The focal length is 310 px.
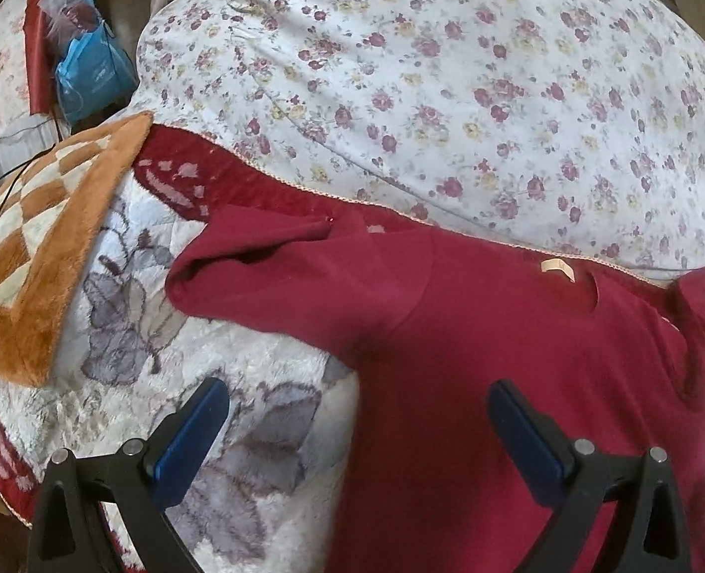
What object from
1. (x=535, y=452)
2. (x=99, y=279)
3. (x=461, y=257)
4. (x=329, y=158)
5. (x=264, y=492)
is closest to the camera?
(x=535, y=452)

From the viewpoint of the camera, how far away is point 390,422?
0.17 m

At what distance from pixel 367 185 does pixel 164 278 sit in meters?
0.27

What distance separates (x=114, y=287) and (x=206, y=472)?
19.1 cm

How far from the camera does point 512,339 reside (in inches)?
8.67

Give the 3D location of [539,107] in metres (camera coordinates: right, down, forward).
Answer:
(0.239, -0.232, 0.291)

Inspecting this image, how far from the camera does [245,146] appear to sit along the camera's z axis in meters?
0.40

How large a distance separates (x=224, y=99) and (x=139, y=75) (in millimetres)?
315

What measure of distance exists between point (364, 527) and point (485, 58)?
493mm

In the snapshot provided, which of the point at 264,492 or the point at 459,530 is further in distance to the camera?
the point at 264,492

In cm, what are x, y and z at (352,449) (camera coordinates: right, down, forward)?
(-0.1, 9.4, 15.9)

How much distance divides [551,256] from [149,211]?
488mm

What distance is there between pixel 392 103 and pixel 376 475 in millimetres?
394

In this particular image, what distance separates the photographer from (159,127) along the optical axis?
33.6cm

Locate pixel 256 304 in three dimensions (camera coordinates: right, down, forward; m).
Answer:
(-0.068, 0.013, 0.208)

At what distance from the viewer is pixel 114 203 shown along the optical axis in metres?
0.25

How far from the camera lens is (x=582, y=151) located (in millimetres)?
293

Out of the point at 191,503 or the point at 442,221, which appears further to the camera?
the point at 442,221

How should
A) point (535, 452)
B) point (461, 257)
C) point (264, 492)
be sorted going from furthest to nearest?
point (461, 257), point (264, 492), point (535, 452)

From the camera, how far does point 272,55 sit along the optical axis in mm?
351

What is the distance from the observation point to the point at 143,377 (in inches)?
7.91

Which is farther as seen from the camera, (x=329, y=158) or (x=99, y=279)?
(x=329, y=158)

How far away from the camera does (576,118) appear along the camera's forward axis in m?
0.28
